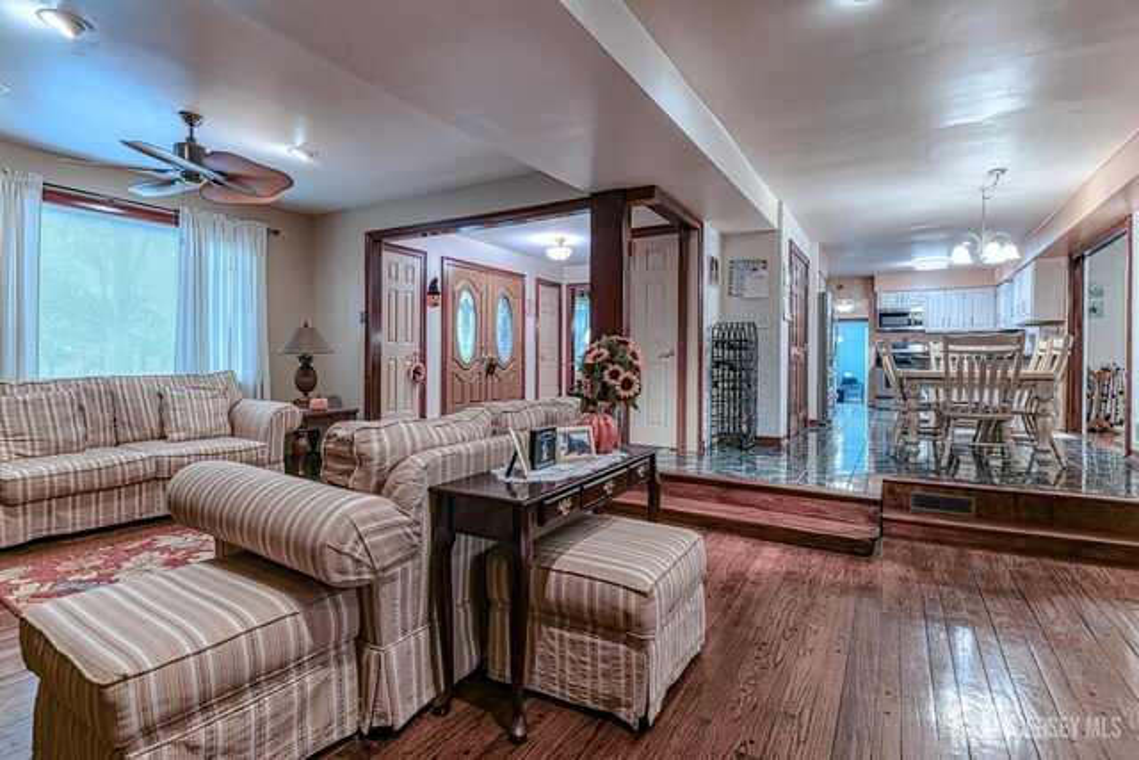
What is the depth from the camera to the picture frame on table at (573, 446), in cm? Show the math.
Edge pixels: (556, 444), (594, 444)
Actual size across the view ~ 14.3 cm
Apparent size = 594 - 556 = 38 px
Focal length ~ 580 px
Depth = focal length * actual size / apparent size = 580 * 14.3 / 38 = 218.3 cm
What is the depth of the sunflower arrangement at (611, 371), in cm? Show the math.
Edge pixels: (611, 334), (611, 406)
Actual size across the view ~ 30.1 cm
Apparent size = 406 - 334 = 72 px
Depth = focal length * actual size / apparent size = 580 * 30.1 / 72 = 242.5 cm
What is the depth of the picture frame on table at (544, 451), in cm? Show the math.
Edge pixels: (542, 427), (542, 468)
Actual size across the view ~ 14.4 cm
Apparent size = 468 - 427 = 41 px
Depth = focal length * actual size / apparent size = 580 * 14.4 / 41 = 203.7 cm
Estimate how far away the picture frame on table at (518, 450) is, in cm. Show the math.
Edge pixels: (514, 428), (511, 478)
Actual size across the view ~ 16.8 cm
Apparent size = sqrt((514 - 511)**2 + (478 - 428)**2) = 50 px
Depth = focal length * actual size / apparent size = 580 * 16.8 / 50 = 194.9 cm
